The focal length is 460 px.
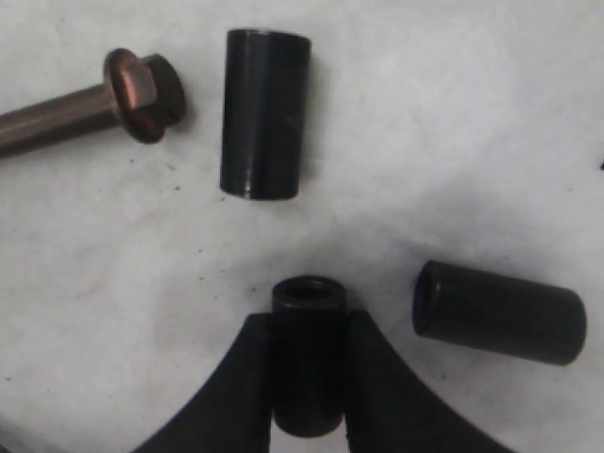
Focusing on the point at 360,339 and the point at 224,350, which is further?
the point at 224,350

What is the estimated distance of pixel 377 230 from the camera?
11.4cm

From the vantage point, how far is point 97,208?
11.4 centimetres

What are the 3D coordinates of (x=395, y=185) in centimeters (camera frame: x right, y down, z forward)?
(2.2, -0.5, 11.1)

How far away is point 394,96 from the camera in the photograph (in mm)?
106

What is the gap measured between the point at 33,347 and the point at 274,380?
0.220 ft

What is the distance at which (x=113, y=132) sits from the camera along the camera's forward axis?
0.109 m

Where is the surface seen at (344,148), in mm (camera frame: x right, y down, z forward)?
(9, -14, 109)

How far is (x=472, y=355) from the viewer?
0.121 metres

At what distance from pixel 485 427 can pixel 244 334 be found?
0.074 meters

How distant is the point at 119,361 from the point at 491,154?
108 mm

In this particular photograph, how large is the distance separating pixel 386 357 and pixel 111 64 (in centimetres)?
7.9

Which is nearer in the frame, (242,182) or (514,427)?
(242,182)

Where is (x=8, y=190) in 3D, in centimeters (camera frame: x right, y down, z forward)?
(-7.2, -0.4, 11.4)

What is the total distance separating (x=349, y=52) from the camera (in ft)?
0.340

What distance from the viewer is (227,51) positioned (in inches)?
3.74

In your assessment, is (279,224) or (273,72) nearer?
(273,72)

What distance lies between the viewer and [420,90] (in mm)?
105

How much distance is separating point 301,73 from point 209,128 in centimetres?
2.8

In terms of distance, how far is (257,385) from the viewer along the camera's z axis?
8.9 cm

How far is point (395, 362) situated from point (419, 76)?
0.062 metres
